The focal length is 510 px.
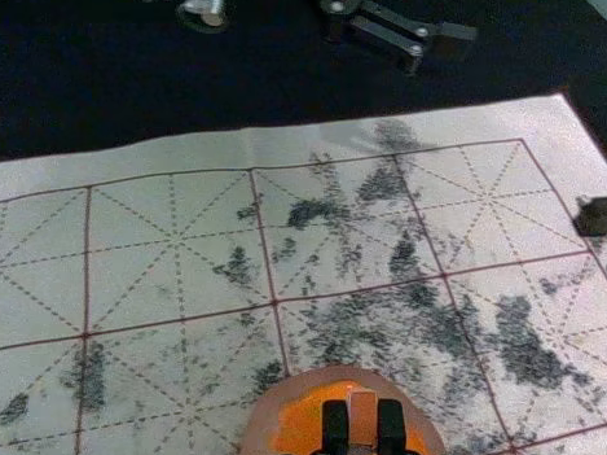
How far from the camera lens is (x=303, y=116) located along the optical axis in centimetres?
36.6

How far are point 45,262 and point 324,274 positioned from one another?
0.506 ft

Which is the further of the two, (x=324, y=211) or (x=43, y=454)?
(x=324, y=211)

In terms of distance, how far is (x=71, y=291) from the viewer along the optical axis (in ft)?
0.917

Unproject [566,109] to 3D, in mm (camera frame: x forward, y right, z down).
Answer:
(376, 199, -89)

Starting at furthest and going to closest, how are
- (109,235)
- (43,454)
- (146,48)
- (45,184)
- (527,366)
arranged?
(146,48)
(45,184)
(109,235)
(527,366)
(43,454)

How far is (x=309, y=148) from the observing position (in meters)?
0.347

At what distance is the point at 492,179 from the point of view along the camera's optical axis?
0.333 meters

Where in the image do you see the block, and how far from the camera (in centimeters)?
(363, 419), 14.8 centimeters

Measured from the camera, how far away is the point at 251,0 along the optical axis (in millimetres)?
451

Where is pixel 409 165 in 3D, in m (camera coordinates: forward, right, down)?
(0.340, 0.071, -0.041)

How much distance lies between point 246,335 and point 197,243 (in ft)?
0.215

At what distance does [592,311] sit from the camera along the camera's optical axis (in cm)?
27.2

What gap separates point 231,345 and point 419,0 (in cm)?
36.3

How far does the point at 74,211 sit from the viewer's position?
31.1cm

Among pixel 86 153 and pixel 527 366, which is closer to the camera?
pixel 527 366

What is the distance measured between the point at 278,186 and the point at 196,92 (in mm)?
107

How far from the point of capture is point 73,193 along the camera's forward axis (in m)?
0.319
